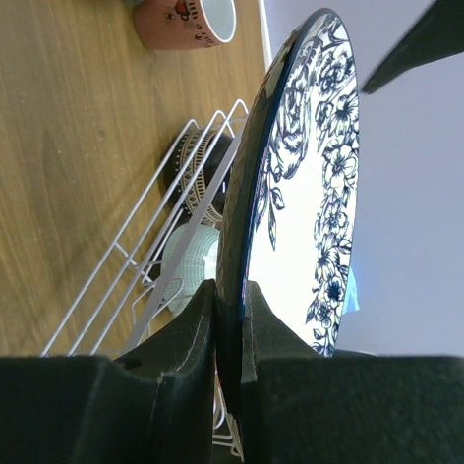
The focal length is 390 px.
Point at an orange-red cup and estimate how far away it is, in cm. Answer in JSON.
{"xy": [176, 25], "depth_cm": 36.1}
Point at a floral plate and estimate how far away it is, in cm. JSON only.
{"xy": [287, 230], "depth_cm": 19.7}
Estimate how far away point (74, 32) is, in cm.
32.7
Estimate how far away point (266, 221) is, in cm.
16.2
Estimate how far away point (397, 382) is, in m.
0.03
